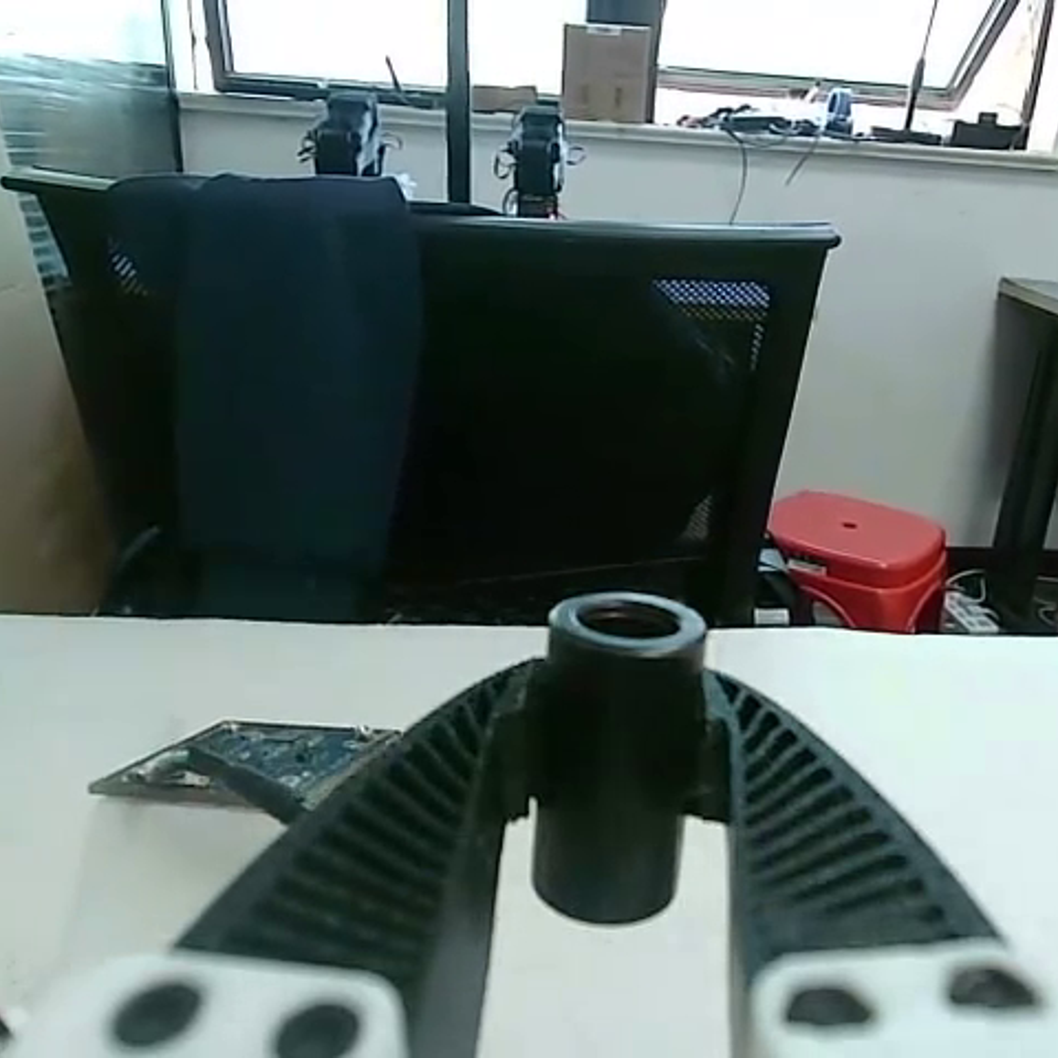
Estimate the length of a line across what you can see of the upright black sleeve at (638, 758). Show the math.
Actual size ≈ 2.2 cm
Opposite edges: (534, 758), (699, 758)
Size in the image = 699 - 534 = 165 px
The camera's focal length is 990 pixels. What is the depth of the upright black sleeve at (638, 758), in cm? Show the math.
Depth = focal length × actual size / size in the image = 990 × 2.2 / 165 = 13.2 cm
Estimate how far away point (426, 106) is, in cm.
248.4
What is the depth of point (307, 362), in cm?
61.9
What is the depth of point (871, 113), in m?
2.82
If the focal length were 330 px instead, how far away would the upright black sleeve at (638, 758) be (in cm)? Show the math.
Depth = focal length × actual size / size in the image = 330 × 2.2 / 165 = 4.4 cm
